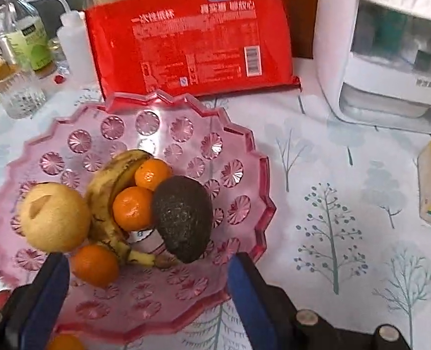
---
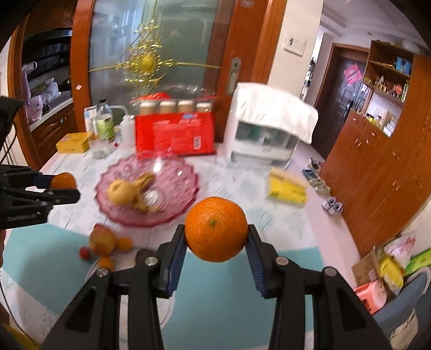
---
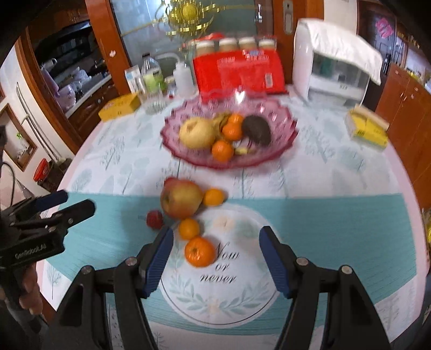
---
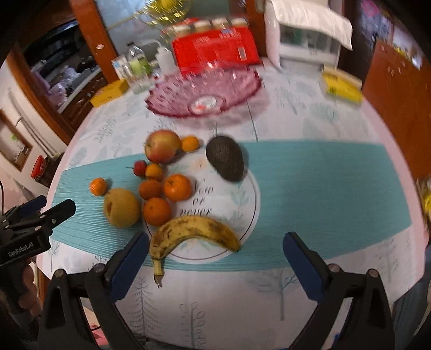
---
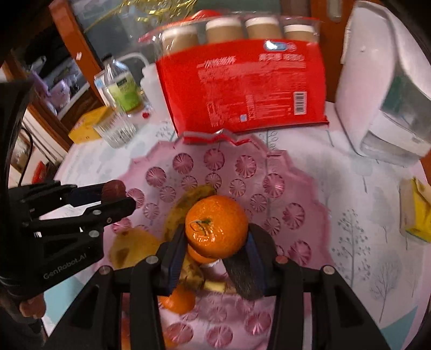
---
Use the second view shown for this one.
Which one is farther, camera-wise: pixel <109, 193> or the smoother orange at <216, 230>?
pixel <109, 193>
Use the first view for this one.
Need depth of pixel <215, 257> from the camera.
approx. 25.6 cm
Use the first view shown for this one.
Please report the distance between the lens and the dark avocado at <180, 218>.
approx. 25.4 cm
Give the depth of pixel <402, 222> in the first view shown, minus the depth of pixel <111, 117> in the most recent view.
5.1 cm
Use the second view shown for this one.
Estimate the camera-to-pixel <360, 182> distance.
approx. 134.1 cm
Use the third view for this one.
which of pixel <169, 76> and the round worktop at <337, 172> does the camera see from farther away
pixel <169, 76>
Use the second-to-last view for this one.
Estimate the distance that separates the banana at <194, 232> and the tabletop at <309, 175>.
approx. 21.7 cm
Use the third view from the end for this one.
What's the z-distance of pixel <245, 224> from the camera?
approx. 25.9 cm
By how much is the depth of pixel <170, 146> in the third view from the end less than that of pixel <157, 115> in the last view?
7.4 cm
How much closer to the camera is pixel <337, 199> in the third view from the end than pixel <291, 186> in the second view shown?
23.9 cm
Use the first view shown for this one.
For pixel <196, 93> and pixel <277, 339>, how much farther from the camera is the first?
approx. 33.8 cm
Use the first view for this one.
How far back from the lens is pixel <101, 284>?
approx. 23.7 cm
